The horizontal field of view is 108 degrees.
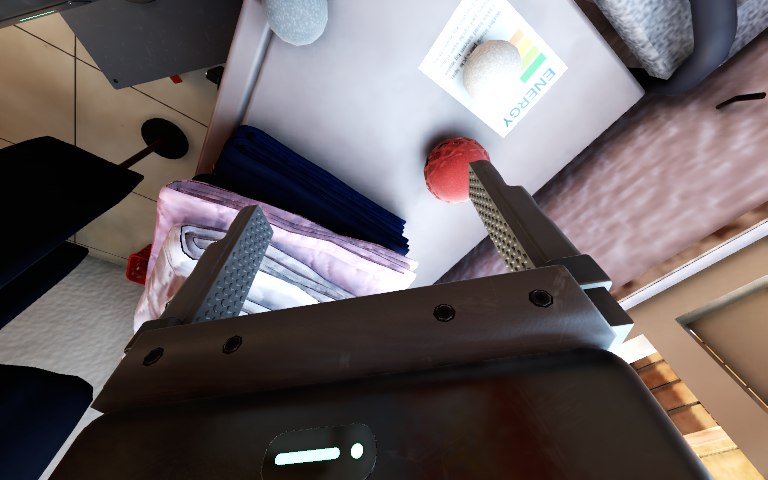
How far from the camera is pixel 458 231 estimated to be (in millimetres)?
492

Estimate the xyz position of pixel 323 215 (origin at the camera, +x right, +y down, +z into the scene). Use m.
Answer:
(-0.075, -0.030, 0.352)

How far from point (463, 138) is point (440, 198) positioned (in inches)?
3.16

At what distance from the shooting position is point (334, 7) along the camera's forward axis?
296 mm

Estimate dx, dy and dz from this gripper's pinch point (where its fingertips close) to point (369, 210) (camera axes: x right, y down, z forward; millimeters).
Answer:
(-11, -22, 267)

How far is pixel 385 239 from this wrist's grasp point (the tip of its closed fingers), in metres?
0.23

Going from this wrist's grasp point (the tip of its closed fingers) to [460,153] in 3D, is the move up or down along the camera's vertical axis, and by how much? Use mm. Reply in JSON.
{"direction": "up", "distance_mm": 83}

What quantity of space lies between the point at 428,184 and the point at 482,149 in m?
0.08

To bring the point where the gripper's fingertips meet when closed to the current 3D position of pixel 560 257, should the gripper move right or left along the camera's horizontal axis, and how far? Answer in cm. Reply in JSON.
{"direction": "right", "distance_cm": 6.3}

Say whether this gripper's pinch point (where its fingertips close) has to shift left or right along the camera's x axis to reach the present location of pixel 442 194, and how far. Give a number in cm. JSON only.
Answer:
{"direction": "right", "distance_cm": 8.7}

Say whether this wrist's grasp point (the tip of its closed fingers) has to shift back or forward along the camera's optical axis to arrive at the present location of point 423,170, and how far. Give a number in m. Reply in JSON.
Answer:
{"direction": "forward", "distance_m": 0.226}

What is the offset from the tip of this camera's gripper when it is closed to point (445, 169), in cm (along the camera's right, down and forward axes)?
(8.6, -6.5, 19.6)

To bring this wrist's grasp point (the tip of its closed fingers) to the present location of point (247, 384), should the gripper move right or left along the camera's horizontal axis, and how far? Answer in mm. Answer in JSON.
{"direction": "left", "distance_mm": 18}

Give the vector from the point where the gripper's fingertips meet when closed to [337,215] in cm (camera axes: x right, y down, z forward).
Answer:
(-4.7, -0.9, 19.9)

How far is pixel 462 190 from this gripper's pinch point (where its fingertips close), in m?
0.24

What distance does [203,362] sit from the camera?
6.5cm

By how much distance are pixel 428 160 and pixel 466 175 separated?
0.188 ft

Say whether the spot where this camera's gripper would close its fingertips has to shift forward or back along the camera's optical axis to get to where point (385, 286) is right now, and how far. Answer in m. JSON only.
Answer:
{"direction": "forward", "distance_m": 0.167}

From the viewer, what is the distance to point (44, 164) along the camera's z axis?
72.3 cm

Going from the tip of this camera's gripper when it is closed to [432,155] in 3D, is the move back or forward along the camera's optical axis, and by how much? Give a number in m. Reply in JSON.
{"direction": "forward", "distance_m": 0.209}
